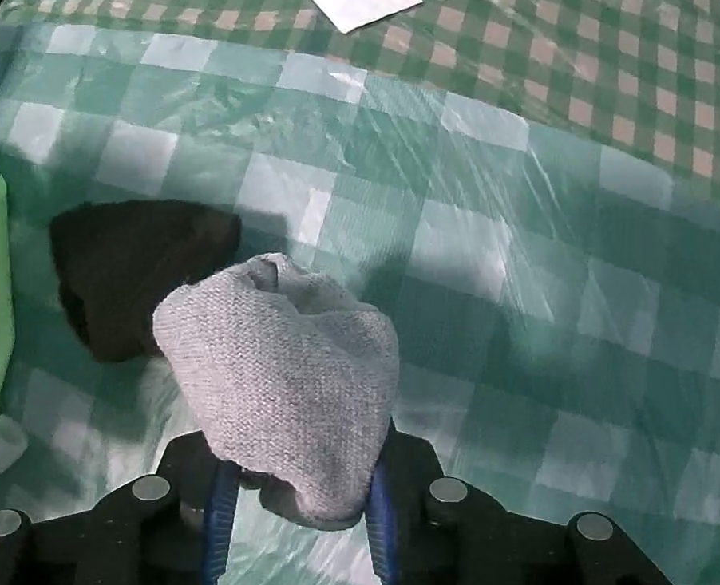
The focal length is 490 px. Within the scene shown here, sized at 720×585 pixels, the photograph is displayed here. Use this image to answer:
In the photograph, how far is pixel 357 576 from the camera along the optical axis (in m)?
0.17

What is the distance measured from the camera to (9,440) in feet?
0.55

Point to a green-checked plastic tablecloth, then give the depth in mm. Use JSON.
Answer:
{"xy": [599, 252], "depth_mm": 174}

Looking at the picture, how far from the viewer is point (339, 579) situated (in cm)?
16.6

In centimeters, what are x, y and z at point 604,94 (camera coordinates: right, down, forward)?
(31.0, -23.8, 52.2)

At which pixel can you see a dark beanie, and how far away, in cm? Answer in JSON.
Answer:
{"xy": [136, 276], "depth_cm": 14.2}

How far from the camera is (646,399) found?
16.7 centimetres

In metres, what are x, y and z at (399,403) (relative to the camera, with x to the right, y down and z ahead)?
(0.015, 0.039, 0.173)

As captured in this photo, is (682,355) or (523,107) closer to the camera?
(682,355)

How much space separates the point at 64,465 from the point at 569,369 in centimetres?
20.9

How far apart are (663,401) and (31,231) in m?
0.28

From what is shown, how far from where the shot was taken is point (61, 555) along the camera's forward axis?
5.9cm

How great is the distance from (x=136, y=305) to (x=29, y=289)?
0.285 ft

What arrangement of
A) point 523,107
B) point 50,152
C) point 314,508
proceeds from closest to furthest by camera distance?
point 314,508, point 50,152, point 523,107

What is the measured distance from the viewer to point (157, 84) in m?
0.19

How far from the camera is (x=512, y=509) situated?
166 mm

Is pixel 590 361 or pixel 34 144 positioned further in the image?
pixel 34 144

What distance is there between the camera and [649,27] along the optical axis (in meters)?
0.52

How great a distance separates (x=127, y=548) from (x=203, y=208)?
0.408ft
